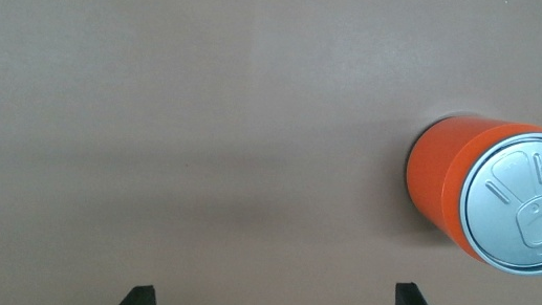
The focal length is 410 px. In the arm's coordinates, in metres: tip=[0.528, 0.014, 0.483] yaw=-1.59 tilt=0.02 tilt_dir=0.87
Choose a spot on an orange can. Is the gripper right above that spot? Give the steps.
Orange can: at (512, 190)
Spot straight below the gripper: (299, 148)
Gap right in the picture ~ 0.240 m
Gap up in the picture ~ -0.026 m
Picture right, in the arm's axes = (cos(yaw), sin(yaw)) = (cos(-1.59), sin(-1.59)) = (-0.019, -1.000)
Picture up, in the arm's axes = (-sin(yaw), cos(yaw)) = (1.000, -0.019)
Move = gap right * picture right + gap up * picture up = 0.240 * (-0.019, -1.000) + (-0.026) * (1.000, -0.019) = (-0.031, -0.240) m
Target = tip + move = (0.528, 0.014) + (-0.031, -0.240) = (0.497, -0.226) m
Length of the move = sqrt((-0.031)**2 + (-0.240)**2) = 0.242 m
Lined up (within 0.02 m)? 0.242 >= 0.02, so no
